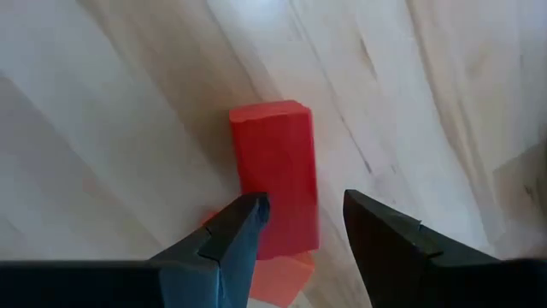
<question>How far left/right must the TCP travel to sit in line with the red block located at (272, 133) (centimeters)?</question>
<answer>1.2 cm to the left</answer>
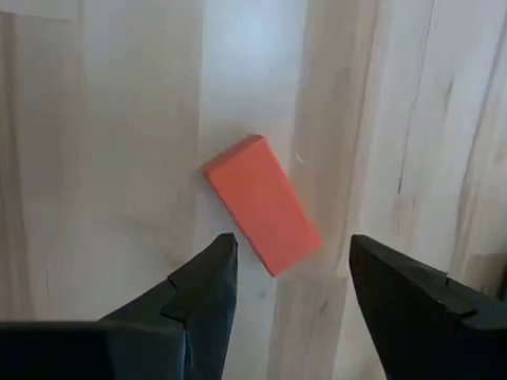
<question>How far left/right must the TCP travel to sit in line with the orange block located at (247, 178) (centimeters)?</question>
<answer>1.8 cm to the left</answer>
